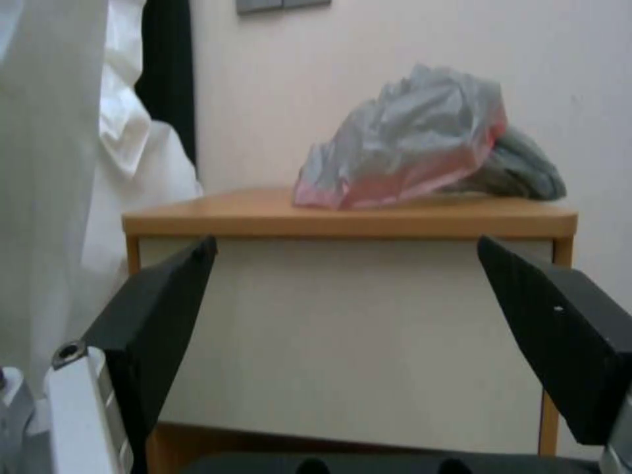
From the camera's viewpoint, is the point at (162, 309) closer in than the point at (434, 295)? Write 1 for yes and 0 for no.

1

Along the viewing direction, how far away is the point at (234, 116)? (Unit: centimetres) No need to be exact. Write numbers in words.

sixty-one centimetres

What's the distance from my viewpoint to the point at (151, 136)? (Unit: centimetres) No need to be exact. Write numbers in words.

forty-nine centimetres

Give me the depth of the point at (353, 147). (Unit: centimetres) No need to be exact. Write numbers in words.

twenty-eight centimetres

